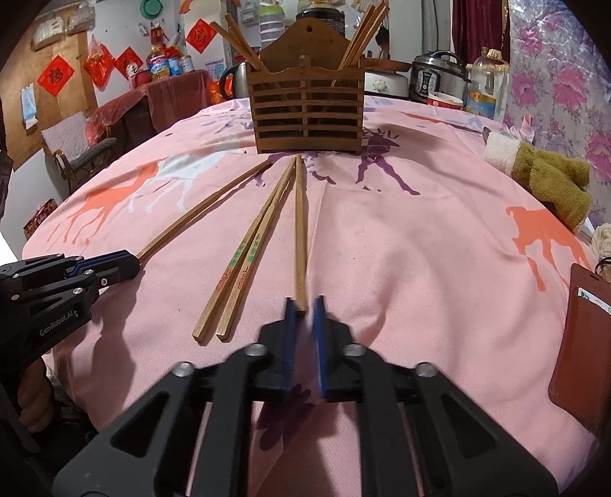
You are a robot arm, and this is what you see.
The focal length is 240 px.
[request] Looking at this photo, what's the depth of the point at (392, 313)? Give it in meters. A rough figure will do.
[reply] about 0.12 m
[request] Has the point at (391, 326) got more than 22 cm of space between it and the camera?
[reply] no
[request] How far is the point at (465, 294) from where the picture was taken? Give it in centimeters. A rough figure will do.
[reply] about 12 cm
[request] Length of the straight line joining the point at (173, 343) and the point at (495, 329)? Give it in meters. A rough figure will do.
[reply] about 0.19 m
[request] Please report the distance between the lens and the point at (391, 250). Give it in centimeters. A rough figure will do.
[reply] about 15 cm
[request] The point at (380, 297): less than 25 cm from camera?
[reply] yes
